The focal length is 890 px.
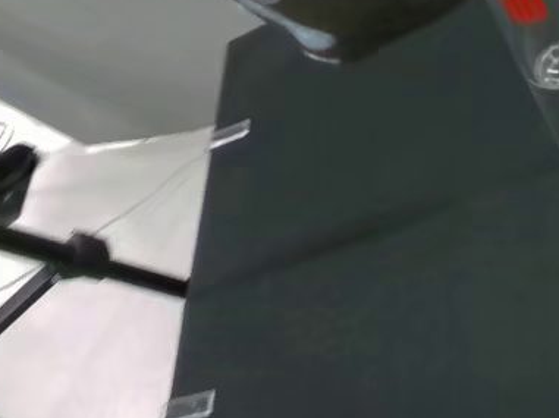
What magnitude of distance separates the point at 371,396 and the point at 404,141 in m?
0.221

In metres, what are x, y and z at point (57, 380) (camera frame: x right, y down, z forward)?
(-0.427, 0.331, 1.761)

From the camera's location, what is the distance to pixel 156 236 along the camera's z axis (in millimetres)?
1858

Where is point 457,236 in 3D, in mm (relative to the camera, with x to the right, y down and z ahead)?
(124, 19, 626)

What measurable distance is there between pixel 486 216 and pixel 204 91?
1.112m

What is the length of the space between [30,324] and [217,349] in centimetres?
132.8

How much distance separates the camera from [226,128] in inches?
33.92

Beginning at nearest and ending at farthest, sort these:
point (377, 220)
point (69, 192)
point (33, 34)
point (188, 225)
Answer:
point (377, 220)
point (33, 34)
point (188, 225)
point (69, 192)

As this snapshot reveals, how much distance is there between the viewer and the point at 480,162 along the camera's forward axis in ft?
2.151

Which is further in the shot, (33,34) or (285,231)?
(33,34)

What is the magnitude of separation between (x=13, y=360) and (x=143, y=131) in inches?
21.32

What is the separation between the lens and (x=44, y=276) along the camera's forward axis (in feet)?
2.373

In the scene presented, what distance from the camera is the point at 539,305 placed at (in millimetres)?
558

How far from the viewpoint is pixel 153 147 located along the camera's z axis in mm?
2073

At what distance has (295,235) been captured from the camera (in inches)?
28.12

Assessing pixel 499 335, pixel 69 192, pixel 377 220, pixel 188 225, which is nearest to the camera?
pixel 499 335

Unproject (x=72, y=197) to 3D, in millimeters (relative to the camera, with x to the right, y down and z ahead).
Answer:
(-490, -28, 2134)

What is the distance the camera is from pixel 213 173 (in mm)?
826

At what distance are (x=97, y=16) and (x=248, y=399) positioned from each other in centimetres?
95.5

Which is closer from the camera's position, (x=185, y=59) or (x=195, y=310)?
(x=195, y=310)

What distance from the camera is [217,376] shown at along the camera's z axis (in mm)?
667

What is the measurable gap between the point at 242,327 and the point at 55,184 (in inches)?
63.95

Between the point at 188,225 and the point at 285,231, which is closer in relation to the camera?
the point at 285,231
